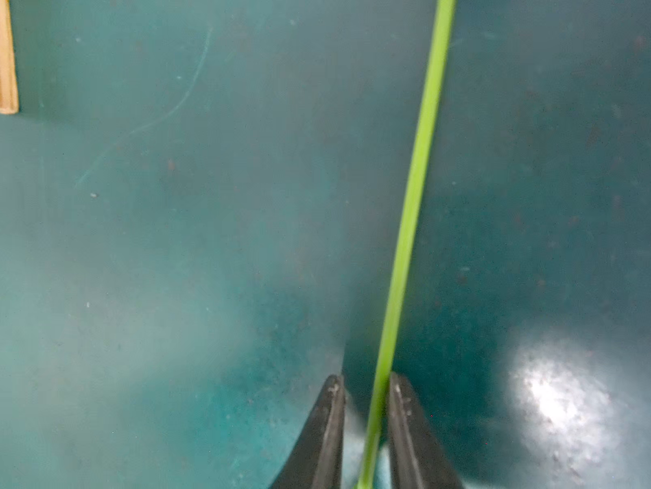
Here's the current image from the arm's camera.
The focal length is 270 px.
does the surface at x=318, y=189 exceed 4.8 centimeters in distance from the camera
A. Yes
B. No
A
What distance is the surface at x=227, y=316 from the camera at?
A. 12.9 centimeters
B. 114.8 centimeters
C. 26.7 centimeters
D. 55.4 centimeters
A
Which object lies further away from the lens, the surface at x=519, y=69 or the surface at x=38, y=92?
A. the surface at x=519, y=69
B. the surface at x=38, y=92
B
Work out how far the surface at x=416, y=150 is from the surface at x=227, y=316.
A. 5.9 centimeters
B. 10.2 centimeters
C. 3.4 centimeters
B
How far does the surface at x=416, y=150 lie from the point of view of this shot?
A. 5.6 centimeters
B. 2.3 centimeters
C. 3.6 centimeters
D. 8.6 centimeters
D
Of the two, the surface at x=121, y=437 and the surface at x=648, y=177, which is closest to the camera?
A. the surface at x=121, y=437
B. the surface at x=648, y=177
B
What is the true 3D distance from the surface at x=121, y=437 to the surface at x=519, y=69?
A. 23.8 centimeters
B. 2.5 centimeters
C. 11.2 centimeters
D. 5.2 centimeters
A
